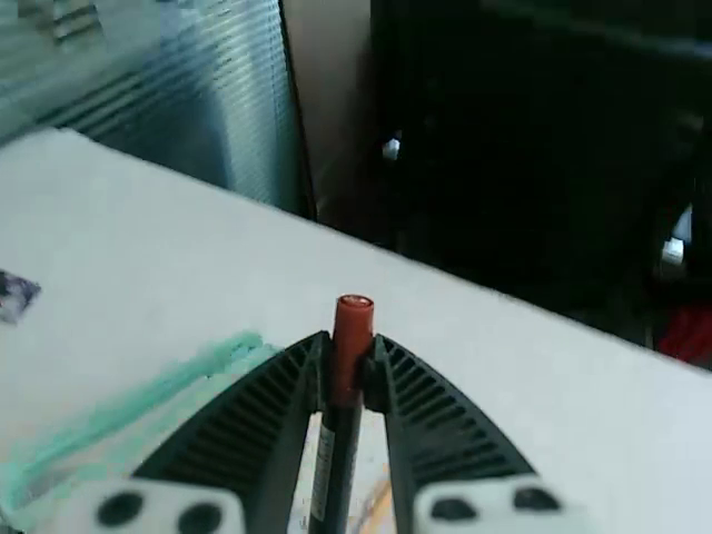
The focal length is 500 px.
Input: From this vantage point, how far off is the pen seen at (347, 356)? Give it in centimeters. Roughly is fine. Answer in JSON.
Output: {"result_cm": 13}
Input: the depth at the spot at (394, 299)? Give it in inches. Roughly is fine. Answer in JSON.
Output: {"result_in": 22}
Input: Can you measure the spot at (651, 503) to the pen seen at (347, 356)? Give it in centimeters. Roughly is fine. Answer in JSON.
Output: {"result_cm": 42}
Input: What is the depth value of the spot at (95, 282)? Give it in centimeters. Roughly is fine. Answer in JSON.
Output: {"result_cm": 53}
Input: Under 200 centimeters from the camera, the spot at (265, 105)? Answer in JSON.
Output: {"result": true}
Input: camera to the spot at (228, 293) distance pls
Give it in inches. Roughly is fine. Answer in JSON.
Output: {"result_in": 21}
